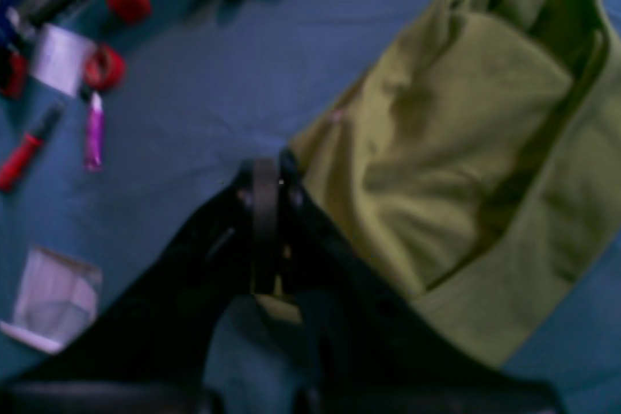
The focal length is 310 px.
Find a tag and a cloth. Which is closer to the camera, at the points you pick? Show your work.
Tag: pixel (62, 52), depth ≈ 41.4 cm
Cloth: pixel (463, 154), depth ≈ 19.8 cm
Depths: 19.8 < 41.4
Answer: cloth
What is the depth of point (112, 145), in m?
0.352
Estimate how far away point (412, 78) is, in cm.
20.6
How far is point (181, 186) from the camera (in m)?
0.305
